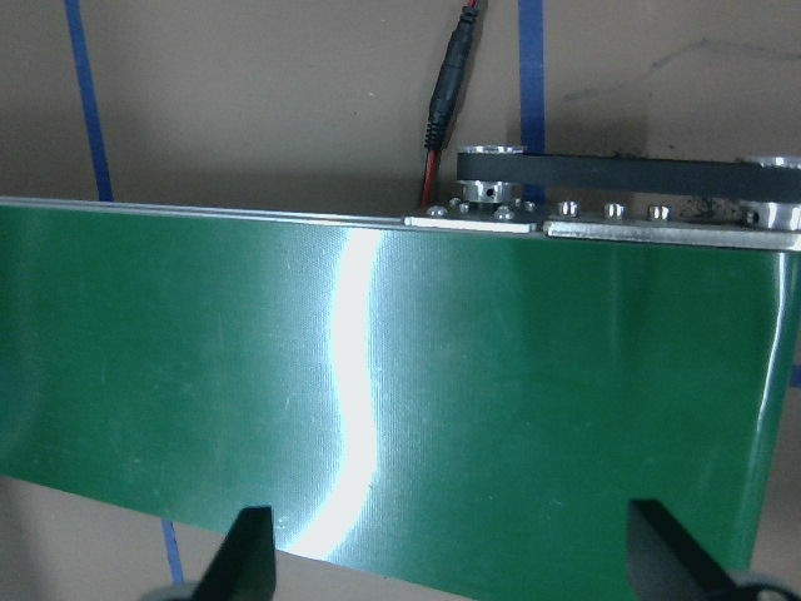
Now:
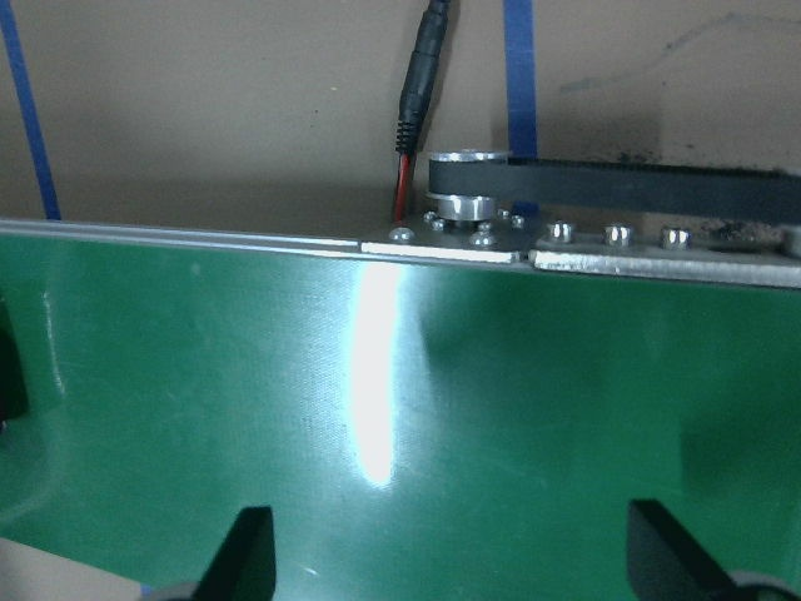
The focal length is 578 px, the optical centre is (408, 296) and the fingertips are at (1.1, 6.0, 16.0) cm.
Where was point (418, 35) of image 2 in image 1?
[447, 51]
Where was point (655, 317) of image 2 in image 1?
[642, 274]
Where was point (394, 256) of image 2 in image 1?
[432, 227]
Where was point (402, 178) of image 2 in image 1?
[429, 171]
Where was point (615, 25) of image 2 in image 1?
[611, 47]
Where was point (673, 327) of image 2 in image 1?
[658, 284]
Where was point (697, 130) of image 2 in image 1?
[677, 133]
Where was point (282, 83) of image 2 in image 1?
[326, 88]
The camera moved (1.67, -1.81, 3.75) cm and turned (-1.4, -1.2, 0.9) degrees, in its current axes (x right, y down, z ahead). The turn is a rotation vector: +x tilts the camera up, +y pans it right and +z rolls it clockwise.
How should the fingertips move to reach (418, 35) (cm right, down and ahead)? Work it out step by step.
Same point in image 1: (447, 51)
Lens distortion: small
Corrected for the turn = (447, 51) rotated by (1.4, 1.2, -0.9) degrees = (456, 33)
Disparity in x = 456 - 418 = 38 px
Pixels from centre = 456 - 408 = 48 px
Depth = (focal length × move right - pixels from centre × move ahead) / disparity = (578 × 1.67 - 48 × 3.75) / 38 = (965.26 - 180) / 38 = 785.26 / 38 = 20.7 cm
Right of the camera = (x - centre x) × depth / focal length = (418 - 408) × 20.7 / 578 = 0.4 cm
Down from the camera = (y - centre y) × depth / focal length = (35 - 296) × 20.7 / 578 = -9.3 cm
Offset = (right, down, depth) - fingertips = (0.4, -9.3, 20.7) - (1.1, 6.0, 16.0) = (-0.7, -15.3, 4.7) cm
Between the fingers? no
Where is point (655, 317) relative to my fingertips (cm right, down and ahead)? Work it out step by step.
Same point in image 1: (642, 274)
Lens distortion: small
Corrected for the turn = (642, 274) rotated by (1.4, 1.2, -0.9) degrees = (656, 256)
Disparity in y = 256 - 317 = -61 px
Pixels from centre = 256 - 296 = -40 px
Depth = (focal length × move down - pixels from centre × move ahead) / disparity = (578 × (-1.81) - (-40) × 3.75) / (-61) = (-1046.18 - (-150)) / (-61) = -896.18 / (-61) = 14.7 cm
Right of the camera = (x - centre x) × depth / focal length = (655 - 408) × 14.7 / 578 = 6.3 cm
Down from the camera = (y - centre y) × depth / focal length = (317 - 296) × 14.7 / 578 = 0.5 cm
Offset = (right, down, depth) - fingertips = (6.3, 0.5, 14.7) - (1.1, 6.0, 16.0) = (5.2, -5.5, -1.3) cm
Between the fingers? no
